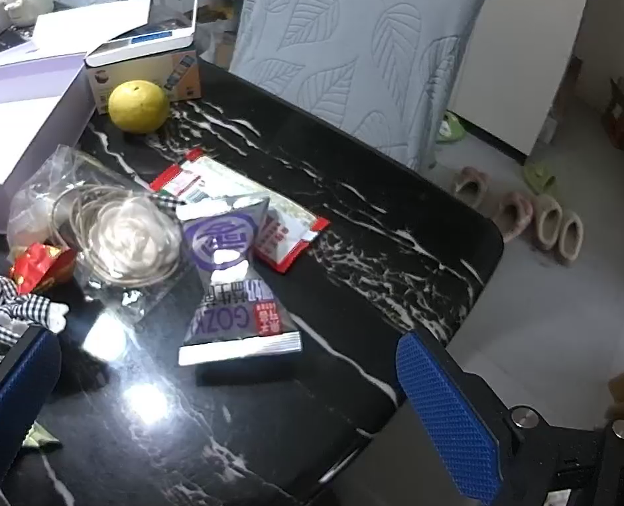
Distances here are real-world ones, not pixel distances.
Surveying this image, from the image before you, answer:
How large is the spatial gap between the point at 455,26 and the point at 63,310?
55.5 centimetres

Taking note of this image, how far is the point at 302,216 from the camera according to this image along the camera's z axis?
0.307 m

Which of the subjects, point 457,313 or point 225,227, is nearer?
point 225,227

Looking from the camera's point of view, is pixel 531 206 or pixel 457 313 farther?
pixel 531 206

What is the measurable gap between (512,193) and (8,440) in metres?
1.513

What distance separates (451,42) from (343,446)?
0.509 meters

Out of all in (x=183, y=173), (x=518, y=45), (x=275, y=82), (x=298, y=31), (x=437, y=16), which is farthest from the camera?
(x=518, y=45)

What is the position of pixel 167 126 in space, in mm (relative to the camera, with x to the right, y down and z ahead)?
(-141, -125, 373)

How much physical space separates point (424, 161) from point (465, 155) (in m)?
1.076

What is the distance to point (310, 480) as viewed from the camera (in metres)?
0.202

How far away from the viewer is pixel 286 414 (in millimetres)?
224

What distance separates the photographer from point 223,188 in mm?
311

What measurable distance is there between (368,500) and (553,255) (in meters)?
1.176

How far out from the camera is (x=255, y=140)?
14.44 inches

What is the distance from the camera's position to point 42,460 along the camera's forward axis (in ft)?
0.592

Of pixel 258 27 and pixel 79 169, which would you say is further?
pixel 258 27

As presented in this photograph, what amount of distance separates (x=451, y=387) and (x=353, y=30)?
23.29 inches

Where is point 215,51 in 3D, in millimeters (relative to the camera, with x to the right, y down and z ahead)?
(-399, -886, 1602)

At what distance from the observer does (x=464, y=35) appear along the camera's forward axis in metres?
0.479

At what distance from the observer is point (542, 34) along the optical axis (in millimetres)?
1151

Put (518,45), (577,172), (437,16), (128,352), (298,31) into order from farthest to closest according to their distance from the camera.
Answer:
(577,172), (518,45), (298,31), (437,16), (128,352)

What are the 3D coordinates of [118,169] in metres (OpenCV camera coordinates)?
(-0.172, -0.073, 0.330)

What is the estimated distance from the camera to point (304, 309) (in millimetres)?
266
